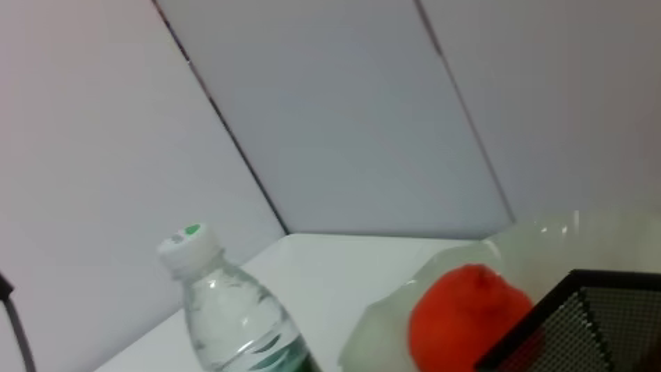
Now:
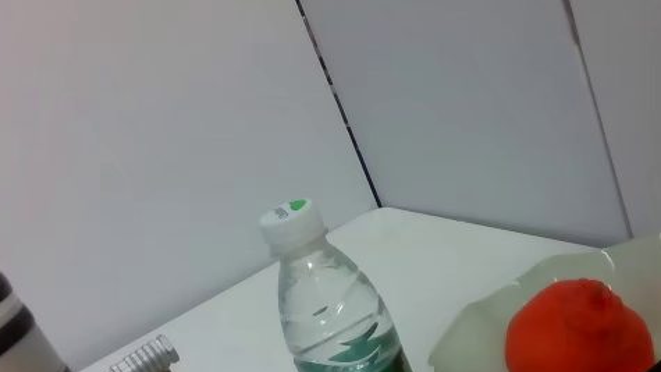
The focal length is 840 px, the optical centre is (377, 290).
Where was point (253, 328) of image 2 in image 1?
[175, 364]
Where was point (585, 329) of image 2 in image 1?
[473, 310]
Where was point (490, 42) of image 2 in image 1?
[362, 64]
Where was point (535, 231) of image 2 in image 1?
[431, 235]
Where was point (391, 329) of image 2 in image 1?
[298, 336]
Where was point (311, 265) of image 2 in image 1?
[213, 285]
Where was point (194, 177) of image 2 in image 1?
[97, 227]
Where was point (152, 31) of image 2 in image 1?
[37, 90]
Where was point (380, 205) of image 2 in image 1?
[287, 232]
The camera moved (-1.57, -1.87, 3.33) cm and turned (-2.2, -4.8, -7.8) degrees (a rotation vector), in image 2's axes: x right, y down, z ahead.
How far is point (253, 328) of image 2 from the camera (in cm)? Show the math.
Same point in image 1: (175, 364)
Lens distortion: small
Corrected for the turn = (175, 364) rotated by (2.2, 4.8, 7.8) degrees = (242, 308)
Parallax in y = 308 - 328 = -20 px
Pixels from centre = 308 - 290 = 18 px
Depth = (focal length * move down - pixels from centre * move ahead) / parallax = (840 * (-1.87) - 18 * 3.33) / (-20) = (-1570.8 - 59.94) / (-20) = -1630.74 / (-20) = 81.5 cm
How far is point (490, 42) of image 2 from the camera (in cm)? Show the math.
Same point in image 1: (362, 64)
Lens distortion: small
Corrected for the turn = (362, 64) rotated by (2.2, 4.8, 7.8) degrees = (466, 33)
Parallax in x = 466 - 490 = -24 px
Pixels from centre = 466 - 377 = 89 px
Depth = (focal length * move right - pixels from centre * move ahead) / parallax = (840 * (-1.57) - 89 * 3.33) / (-24) = (-1318.8 - 296.37) / (-24) = -1615.17 / (-24) = 67.3 cm
